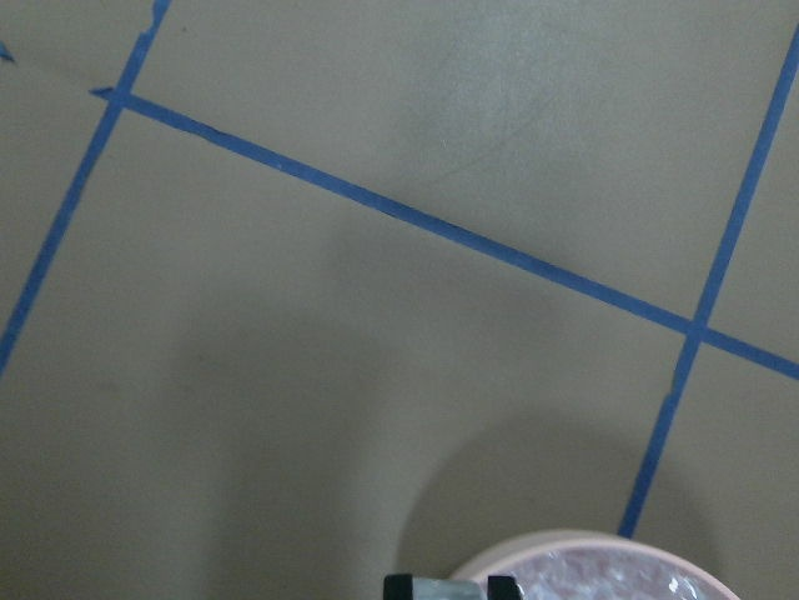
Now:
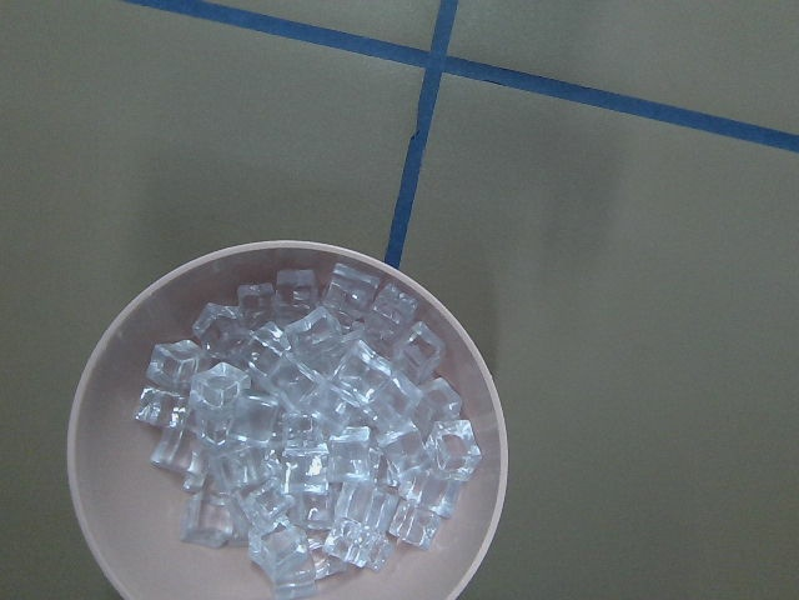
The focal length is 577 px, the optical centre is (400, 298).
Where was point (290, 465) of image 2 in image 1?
out of view
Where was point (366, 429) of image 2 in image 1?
out of view
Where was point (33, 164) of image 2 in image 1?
[306, 362]
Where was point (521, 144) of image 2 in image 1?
[765, 419]
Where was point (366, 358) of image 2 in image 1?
out of view
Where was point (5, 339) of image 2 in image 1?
[242, 528]
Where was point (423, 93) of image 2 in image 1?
[682, 357]
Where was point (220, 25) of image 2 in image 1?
[505, 265]
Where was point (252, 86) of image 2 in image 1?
[525, 325]
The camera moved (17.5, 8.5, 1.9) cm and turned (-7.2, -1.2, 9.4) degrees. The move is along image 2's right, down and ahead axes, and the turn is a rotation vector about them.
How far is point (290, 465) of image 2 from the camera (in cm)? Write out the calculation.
Match in image 1: out of view, so can't triangulate
Estimated depth ≈ 30.2 cm
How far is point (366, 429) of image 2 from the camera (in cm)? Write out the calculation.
Match in image 1: out of view, so can't triangulate
Estimated depth ≈ 30.0 cm
